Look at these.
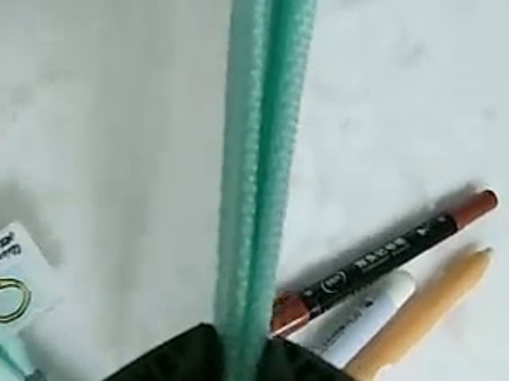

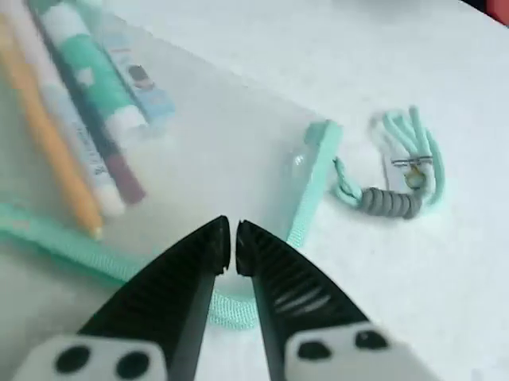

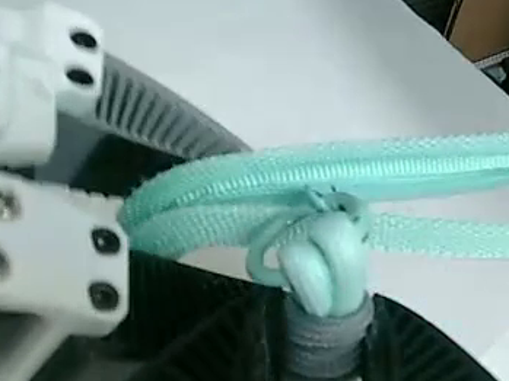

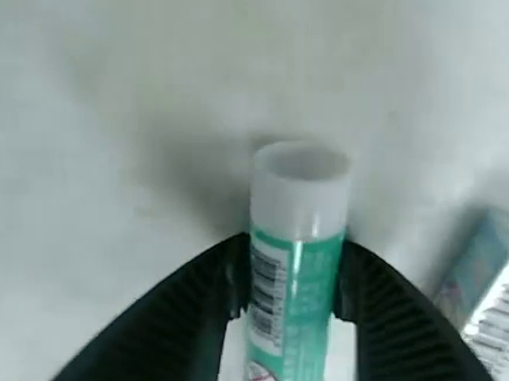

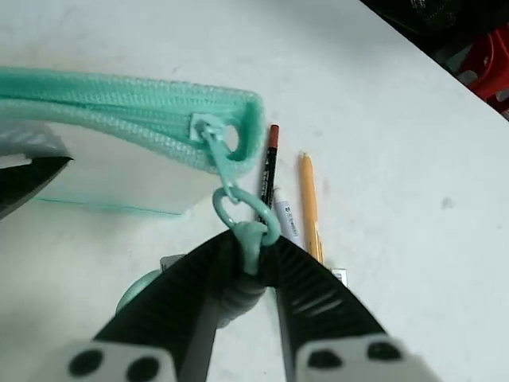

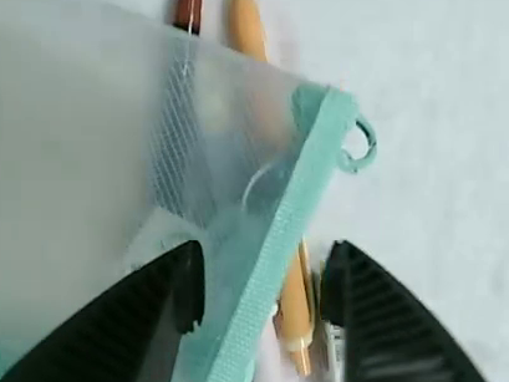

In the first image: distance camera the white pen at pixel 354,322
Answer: 28.8 cm
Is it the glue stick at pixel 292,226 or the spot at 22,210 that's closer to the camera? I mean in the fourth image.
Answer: the glue stick at pixel 292,226
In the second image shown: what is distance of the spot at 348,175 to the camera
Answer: 23.5 cm
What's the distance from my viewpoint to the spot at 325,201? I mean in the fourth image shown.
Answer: 9.8 cm
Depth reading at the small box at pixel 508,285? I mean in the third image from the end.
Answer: 9.9 cm
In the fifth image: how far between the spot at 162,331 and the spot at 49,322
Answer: 21.5 cm
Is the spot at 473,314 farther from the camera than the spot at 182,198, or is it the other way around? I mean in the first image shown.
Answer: the spot at 473,314
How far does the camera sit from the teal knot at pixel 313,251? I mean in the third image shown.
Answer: 11.9 cm
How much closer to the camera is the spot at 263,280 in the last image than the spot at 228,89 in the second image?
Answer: 9.1 cm
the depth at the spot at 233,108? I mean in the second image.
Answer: 24.1 cm
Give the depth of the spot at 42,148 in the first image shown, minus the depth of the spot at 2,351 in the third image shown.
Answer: 10.9 cm
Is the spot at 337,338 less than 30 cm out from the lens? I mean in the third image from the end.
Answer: yes
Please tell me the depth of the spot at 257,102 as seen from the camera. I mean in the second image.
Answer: 24.9 cm
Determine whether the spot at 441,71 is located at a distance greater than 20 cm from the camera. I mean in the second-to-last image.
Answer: yes
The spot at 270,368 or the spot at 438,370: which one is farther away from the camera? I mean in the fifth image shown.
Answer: the spot at 438,370
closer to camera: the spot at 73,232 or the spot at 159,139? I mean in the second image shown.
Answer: the spot at 73,232
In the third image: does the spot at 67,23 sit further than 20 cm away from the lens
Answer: no
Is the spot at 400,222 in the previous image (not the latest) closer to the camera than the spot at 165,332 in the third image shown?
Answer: no
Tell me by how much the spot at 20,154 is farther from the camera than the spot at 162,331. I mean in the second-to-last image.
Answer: 8.8 cm
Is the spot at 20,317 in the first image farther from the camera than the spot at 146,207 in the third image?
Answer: yes
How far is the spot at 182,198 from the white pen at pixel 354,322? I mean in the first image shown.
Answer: 8.4 cm
